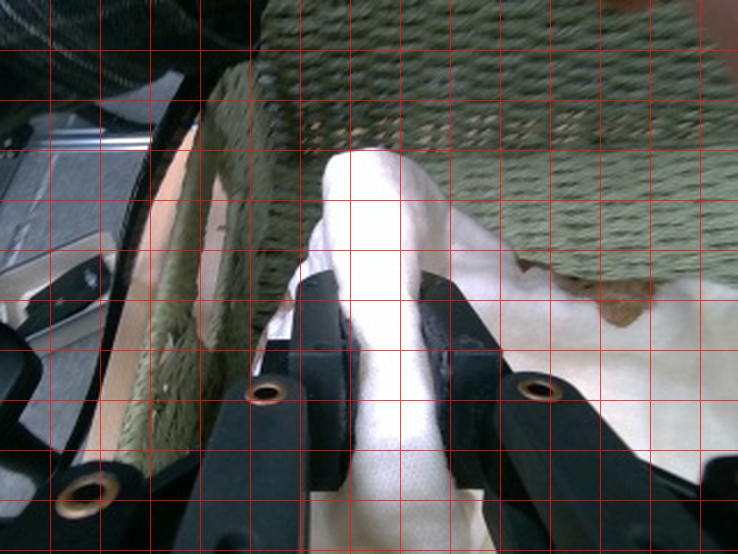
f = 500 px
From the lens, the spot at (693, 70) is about 29 centimetres away.
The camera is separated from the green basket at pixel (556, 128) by 32 centimetres.
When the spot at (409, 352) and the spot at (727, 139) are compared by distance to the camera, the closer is the spot at (409, 352).
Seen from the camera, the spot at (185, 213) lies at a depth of 18 centimetres.
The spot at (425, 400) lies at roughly 8 centimetres from the camera.
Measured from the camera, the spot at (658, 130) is 32 centimetres away.
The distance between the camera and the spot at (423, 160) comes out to 33 centimetres.
